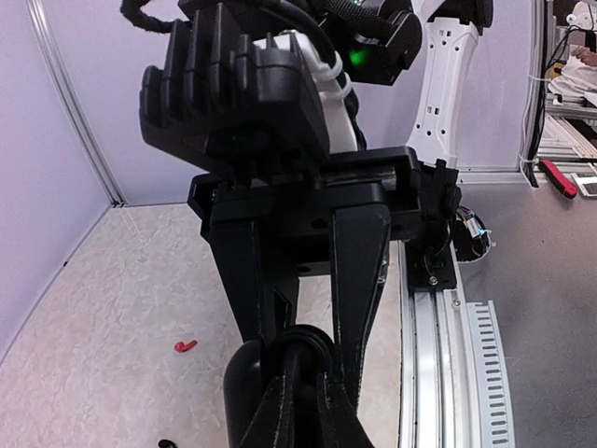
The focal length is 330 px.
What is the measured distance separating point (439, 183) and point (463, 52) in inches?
6.50

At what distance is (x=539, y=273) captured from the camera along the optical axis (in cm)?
39.5

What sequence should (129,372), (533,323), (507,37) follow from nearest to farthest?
(533,323), (129,372), (507,37)

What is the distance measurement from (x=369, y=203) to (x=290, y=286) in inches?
2.37

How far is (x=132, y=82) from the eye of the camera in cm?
61.5

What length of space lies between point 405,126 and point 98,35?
2.233 ft

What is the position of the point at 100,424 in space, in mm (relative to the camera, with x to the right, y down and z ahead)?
(-272, 272, 335)

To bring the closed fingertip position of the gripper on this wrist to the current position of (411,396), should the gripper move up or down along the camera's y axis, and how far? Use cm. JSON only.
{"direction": "down", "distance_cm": 14.0}

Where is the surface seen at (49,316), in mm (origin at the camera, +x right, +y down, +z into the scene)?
(-495, 183, 506)

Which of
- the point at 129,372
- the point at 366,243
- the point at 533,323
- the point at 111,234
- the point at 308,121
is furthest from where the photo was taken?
the point at 111,234

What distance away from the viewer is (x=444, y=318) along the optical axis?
0.39 metres

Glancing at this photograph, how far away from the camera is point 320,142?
3.36 inches

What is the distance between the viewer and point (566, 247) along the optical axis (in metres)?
0.41

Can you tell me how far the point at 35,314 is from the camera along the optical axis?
516 millimetres

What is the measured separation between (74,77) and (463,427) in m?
0.98

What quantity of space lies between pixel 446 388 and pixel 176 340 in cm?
36.3

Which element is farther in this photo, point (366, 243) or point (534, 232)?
point (534, 232)

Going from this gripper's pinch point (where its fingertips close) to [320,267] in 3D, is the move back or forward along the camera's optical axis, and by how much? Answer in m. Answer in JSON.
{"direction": "forward", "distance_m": 0.067}

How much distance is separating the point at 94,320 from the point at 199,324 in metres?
0.22

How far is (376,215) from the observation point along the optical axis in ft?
0.37

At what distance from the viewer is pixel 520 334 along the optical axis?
1.105 ft

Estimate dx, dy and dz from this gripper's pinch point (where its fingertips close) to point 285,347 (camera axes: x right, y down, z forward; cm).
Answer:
(-0.6, -1.2, 0.4)

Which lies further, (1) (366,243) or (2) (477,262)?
(2) (477,262)

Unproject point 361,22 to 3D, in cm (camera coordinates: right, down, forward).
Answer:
(3.4, -11.2, 15.7)

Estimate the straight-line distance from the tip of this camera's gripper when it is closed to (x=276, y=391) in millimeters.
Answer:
16

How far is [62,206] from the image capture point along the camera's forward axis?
65.8 centimetres

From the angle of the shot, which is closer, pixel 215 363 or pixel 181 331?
pixel 215 363
